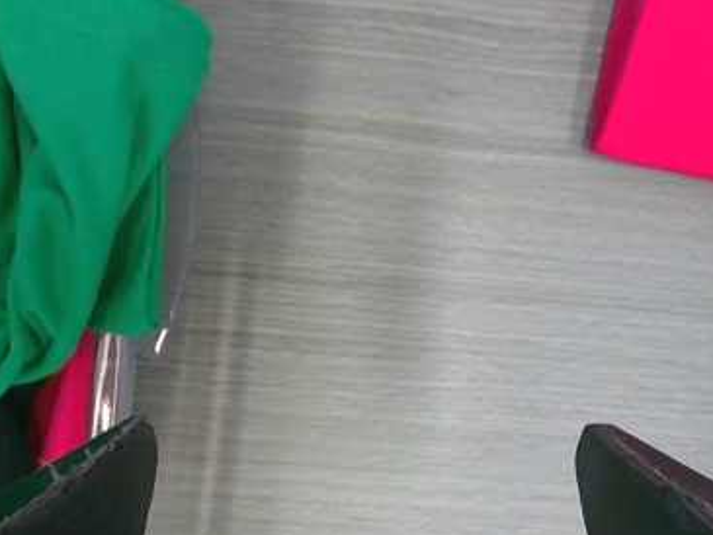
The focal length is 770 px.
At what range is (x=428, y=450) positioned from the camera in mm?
335

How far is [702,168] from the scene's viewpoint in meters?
0.330

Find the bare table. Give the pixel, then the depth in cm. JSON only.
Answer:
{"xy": [409, 264], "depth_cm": 33.4}

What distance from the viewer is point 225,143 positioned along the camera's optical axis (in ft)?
1.088

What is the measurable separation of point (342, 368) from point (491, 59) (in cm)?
14.7

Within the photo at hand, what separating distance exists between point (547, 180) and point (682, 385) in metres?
0.111

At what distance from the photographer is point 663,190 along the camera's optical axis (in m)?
0.337

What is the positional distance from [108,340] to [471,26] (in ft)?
0.660

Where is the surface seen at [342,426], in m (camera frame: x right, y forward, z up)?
(-0.006, 0.333, -0.070)

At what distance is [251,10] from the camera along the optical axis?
33.2 centimetres

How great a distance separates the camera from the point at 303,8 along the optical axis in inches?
13.09

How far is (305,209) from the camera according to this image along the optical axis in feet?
1.091

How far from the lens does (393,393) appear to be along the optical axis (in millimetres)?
334

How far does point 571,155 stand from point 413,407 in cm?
13.0

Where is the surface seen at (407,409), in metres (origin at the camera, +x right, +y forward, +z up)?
(0.022, 0.334, -0.063)

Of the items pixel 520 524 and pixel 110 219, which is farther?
pixel 520 524

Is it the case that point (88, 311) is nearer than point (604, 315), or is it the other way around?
point (88, 311)

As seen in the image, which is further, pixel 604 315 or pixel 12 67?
pixel 604 315
